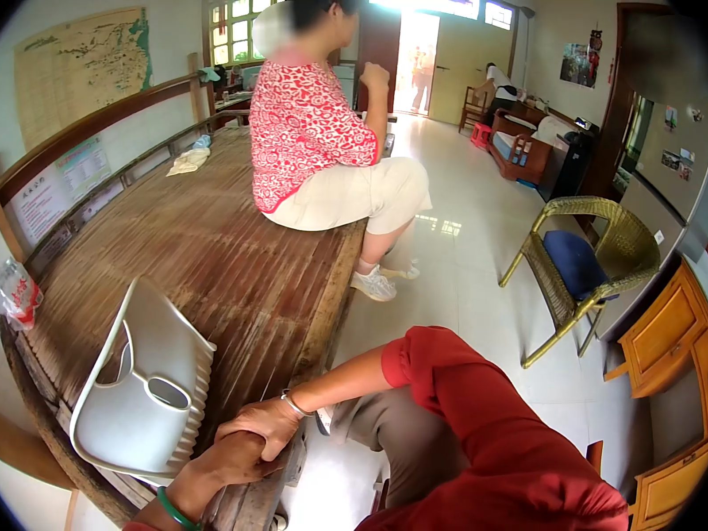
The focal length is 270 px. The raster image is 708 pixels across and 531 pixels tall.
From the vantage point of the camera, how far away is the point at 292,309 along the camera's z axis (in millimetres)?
589

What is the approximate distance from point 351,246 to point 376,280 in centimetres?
22.9

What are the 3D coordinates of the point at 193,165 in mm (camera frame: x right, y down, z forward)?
(-806, -505, 1131)

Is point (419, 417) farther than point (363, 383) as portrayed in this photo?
No

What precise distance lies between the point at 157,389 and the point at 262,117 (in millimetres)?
654

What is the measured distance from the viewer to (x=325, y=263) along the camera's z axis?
0.71 meters

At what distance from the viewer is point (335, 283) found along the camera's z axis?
2.136 ft

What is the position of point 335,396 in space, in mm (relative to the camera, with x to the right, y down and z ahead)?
(-24, 177, 337)

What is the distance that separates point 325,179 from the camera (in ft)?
2.19

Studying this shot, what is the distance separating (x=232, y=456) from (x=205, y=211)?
0.84m

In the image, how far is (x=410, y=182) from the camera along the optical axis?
0.64 metres

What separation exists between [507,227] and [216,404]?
2351 millimetres

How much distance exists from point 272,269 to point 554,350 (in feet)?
4.59

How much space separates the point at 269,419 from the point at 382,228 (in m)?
0.55

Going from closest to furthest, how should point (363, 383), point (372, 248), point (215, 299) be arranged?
point (363, 383) → point (215, 299) → point (372, 248)

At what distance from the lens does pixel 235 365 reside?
47.5 cm

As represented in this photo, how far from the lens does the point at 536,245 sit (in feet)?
3.73

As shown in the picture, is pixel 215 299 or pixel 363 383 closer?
pixel 363 383

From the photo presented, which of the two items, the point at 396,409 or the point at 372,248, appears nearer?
the point at 396,409

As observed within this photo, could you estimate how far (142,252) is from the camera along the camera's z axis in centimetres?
69.8

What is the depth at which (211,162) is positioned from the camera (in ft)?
3.87

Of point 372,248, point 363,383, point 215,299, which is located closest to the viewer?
point 363,383

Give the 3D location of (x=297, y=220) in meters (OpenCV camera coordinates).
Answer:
(-0.156, -0.125, 0.733)
